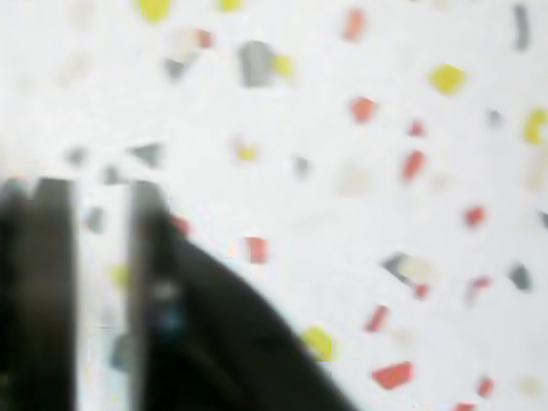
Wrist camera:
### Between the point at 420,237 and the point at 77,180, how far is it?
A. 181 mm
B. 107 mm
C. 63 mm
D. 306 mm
B

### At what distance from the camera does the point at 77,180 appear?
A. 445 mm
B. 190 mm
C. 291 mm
B

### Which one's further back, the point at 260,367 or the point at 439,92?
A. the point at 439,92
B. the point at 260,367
A

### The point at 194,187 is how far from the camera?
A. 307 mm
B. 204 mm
B

